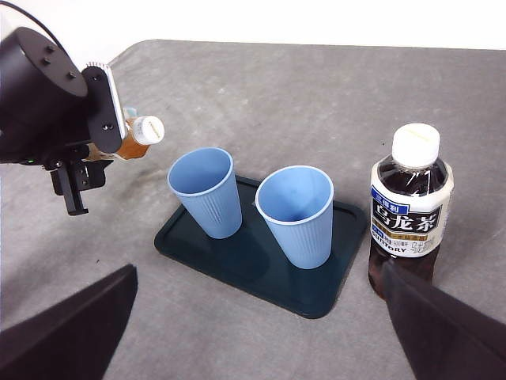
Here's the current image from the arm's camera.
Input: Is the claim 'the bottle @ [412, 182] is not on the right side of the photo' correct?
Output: No
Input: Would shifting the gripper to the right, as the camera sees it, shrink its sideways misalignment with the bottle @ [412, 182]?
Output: Yes
